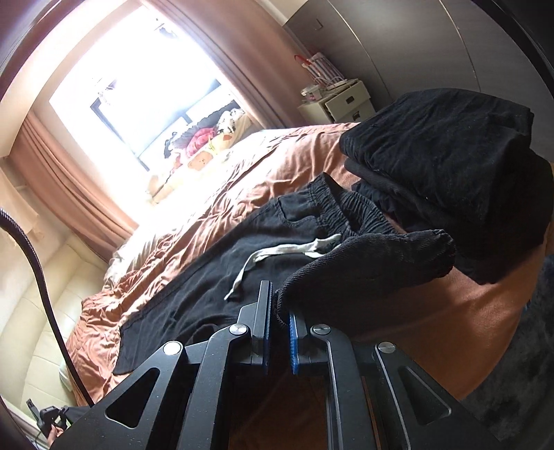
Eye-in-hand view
The distance from the camera to point [244, 241] is 41.3 cm.
The distance from point [247, 87] to point [101, 201] is 133.2 cm.
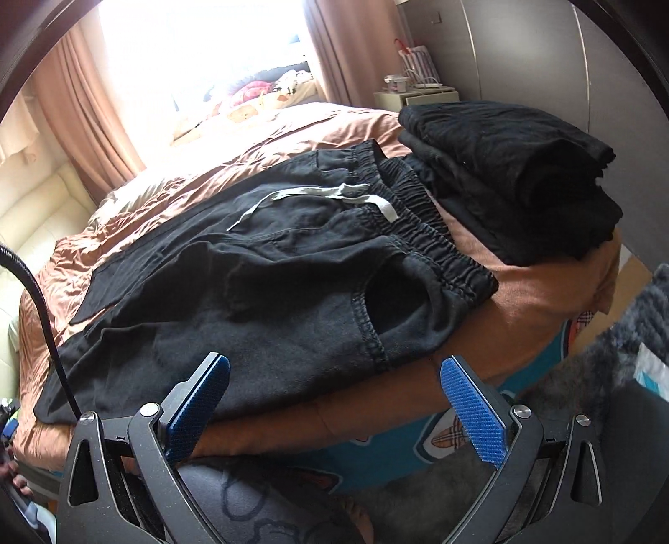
The distance from the camera to point [472, 262] is 17.0 cm.
The distance from point [314, 159] to point [472, 262] is 31.0 cm.
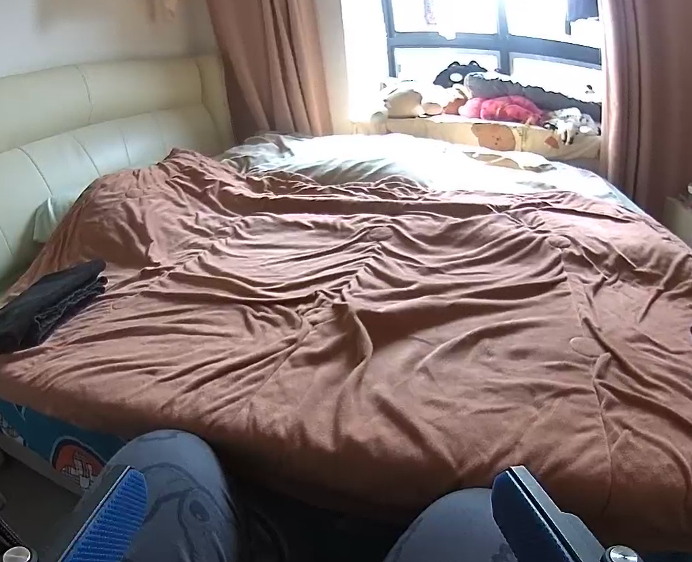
The distance from the camera to point [274, 504] is 42.8 cm.
The distance from point [219, 285] to point [166, 454] is 42.5 cm.
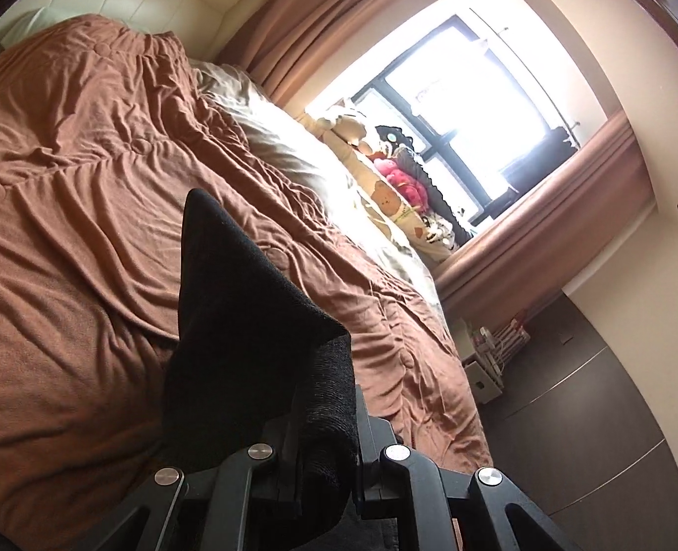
The distance from the camera to point [383, 100] is 221.7 cm.
The distance from point [528, 124] to point [284, 433] is 282.0 cm.
